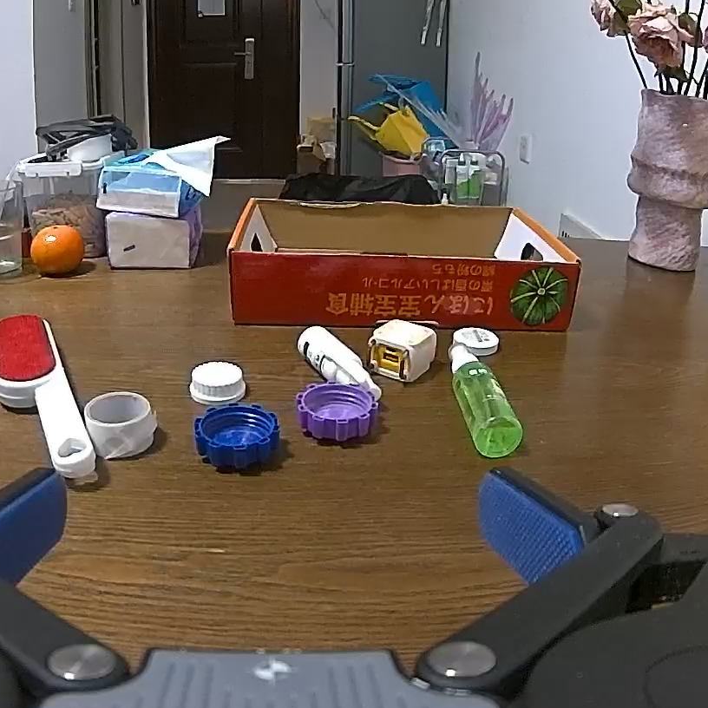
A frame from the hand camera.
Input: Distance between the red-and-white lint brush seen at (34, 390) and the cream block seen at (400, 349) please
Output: 27.6 centimeters
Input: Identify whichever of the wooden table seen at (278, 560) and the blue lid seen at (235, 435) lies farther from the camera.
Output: the blue lid
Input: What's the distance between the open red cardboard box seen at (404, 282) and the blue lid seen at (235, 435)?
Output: 23.7 centimeters
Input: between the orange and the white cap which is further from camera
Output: the orange
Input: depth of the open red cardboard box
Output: 57.5 centimeters
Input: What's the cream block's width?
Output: 5.6 centimeters
